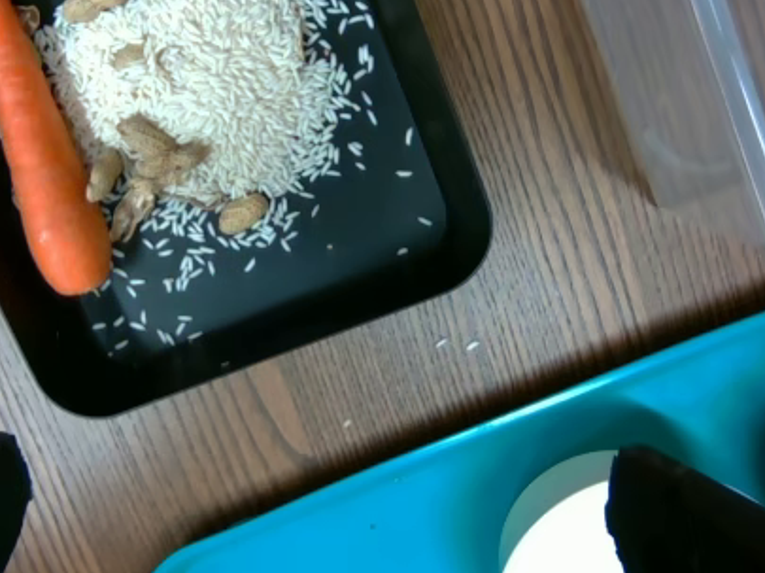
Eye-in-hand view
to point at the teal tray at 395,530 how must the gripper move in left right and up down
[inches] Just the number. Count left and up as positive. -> [-1.4, -6.7]
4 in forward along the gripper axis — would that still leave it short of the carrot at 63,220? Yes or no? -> Yes
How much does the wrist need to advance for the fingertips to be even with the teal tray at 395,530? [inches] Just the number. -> 5.0
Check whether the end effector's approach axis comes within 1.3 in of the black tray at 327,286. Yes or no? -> No
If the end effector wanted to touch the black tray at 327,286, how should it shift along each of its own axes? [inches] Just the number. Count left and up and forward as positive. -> [-0.2, -2.3, 6.4]
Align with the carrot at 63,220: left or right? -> left
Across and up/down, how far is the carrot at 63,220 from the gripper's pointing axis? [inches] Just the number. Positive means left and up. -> [3.9, -0.9]
